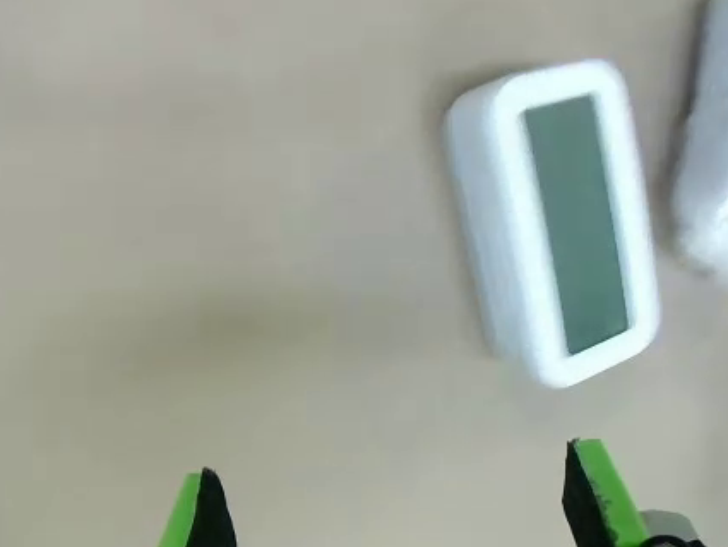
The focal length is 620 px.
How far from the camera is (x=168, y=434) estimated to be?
27.0cm

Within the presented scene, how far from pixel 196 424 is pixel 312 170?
0.127 metres

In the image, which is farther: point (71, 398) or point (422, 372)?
point (422, 372)

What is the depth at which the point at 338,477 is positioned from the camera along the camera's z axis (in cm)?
29.6

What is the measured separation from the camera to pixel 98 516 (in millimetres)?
266

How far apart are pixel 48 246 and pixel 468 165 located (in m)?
0.187

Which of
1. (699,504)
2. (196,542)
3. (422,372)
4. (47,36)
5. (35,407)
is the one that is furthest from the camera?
(699,504)

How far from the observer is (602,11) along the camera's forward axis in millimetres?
290

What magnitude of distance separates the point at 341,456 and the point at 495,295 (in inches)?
4.24

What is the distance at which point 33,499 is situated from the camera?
256mm

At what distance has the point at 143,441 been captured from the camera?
26.7cm

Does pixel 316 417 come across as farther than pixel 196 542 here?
Yes

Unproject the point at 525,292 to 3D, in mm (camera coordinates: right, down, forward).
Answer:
(68, 8, 255)

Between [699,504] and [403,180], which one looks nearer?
[403,180]

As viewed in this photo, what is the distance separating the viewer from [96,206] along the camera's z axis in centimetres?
24.6

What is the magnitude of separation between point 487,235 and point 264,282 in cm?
10.1

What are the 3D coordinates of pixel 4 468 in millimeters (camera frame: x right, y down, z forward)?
(-171, 92, 250)

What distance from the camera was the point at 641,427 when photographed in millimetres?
344

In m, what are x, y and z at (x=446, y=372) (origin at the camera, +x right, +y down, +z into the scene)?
(0.041, 0.049, 0.301)

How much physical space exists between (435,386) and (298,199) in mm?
113

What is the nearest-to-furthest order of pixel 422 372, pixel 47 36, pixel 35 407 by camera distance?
1. pixel 47 36
2. pixel 35 407
3. pixel 422 372

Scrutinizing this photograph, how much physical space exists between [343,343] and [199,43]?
0.488ft

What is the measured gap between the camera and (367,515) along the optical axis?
0.304 metres
